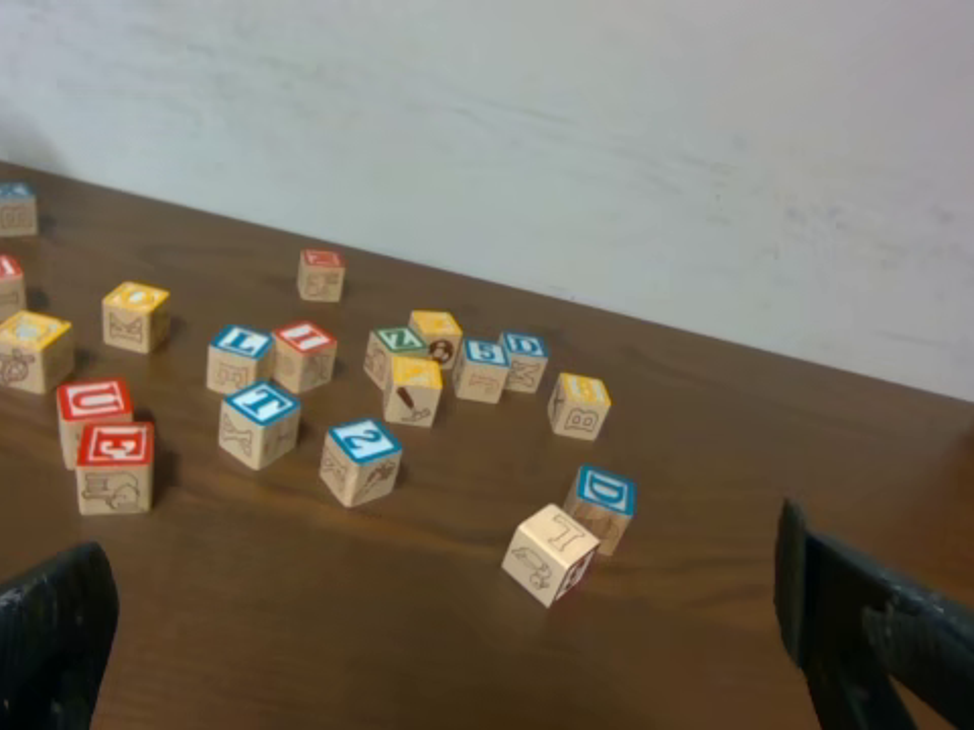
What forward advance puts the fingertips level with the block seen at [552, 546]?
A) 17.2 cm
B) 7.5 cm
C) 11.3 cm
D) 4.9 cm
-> A
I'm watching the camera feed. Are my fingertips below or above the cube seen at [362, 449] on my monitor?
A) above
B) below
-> B
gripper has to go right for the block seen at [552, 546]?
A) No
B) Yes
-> B
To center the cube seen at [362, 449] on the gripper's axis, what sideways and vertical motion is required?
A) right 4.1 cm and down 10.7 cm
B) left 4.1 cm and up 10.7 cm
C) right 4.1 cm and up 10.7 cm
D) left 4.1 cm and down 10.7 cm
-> D
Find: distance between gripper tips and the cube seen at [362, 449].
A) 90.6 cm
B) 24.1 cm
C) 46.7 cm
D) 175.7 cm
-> B
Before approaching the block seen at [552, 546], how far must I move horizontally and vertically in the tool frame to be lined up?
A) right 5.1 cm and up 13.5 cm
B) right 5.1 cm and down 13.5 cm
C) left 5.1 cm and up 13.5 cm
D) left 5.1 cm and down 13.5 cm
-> B
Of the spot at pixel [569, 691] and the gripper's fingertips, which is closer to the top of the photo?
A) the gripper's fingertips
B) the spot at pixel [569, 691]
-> A
